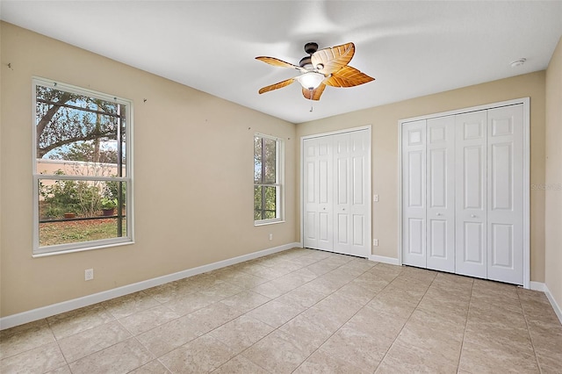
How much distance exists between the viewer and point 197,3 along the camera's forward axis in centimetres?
210

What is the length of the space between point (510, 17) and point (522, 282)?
3.08 m

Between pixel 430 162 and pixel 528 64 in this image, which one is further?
pixel 430 162

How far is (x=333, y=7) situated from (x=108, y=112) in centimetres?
268

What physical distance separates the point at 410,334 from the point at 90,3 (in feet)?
12.5

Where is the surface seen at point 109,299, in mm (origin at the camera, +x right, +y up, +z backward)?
(-1917, -1260, -2914)

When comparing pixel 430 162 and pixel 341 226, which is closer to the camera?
pixel 430 162

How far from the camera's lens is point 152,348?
6.75ft

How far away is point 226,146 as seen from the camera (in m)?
4.31

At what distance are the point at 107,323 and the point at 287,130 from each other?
14.3 ft

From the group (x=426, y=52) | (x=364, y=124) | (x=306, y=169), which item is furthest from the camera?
(x=306, y=169)

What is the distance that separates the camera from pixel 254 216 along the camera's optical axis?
15.7ft

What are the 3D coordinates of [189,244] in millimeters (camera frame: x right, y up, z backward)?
(-1318, -826, -3748)

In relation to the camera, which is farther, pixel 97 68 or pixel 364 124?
pixel 364 124

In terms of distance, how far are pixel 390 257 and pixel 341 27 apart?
3605mm

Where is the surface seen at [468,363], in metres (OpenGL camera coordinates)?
(1.37, -1.28, -1.90)

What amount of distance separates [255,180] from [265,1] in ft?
10.5

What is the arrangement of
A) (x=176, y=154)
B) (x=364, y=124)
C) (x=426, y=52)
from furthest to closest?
(x=364, y=124), (x=176, y=154), (x=426, y=52)

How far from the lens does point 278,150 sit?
550cm

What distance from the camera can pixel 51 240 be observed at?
2621 millimetres

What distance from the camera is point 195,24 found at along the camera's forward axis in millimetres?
2344

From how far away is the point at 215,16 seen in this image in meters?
2.24

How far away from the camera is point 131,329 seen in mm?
2320
